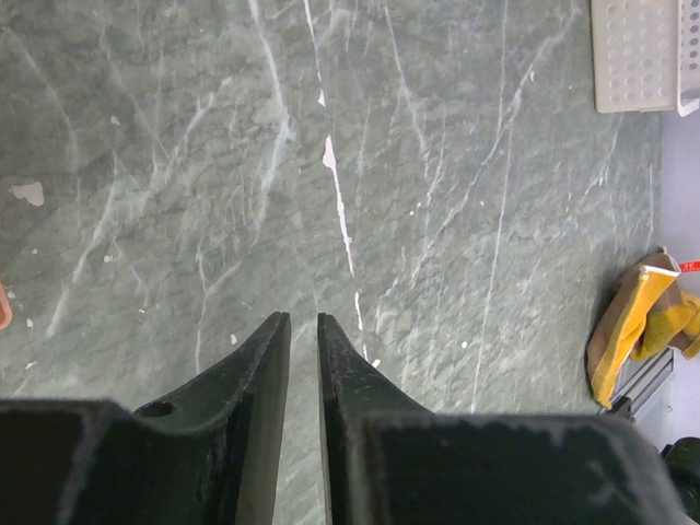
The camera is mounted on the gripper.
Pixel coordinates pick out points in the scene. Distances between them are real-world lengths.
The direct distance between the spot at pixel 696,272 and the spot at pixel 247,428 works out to 89 cm.
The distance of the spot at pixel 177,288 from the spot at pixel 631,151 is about 61 cm.
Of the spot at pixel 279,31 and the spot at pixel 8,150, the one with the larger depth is the spot at pixel 279,31.
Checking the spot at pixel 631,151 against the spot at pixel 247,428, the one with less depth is the spot at pixel 247,428.
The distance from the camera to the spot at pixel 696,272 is 76 cm.
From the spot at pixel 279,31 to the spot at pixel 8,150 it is 16 cm.
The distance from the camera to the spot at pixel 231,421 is 7 cm.
